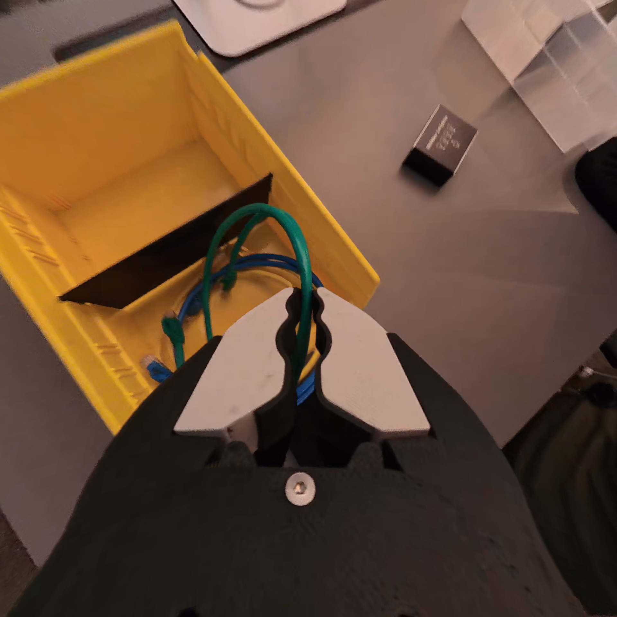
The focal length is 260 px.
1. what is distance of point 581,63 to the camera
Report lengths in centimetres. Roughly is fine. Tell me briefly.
From the lens, point 581,63 is about 32 centimetres away.
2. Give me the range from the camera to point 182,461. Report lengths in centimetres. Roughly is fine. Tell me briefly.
From the lens, point 182,461 is about 6 centimetres away.
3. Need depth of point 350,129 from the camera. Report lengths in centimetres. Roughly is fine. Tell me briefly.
In camera coordinates, point 350,129 has a depth of 35 centimetres.
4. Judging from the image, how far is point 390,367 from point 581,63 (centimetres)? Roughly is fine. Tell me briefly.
The Euclidean distance from point 390,367 to point 581,63 measures 51 centimetres.
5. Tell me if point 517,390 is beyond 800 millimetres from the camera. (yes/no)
no
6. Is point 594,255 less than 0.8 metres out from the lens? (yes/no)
yes
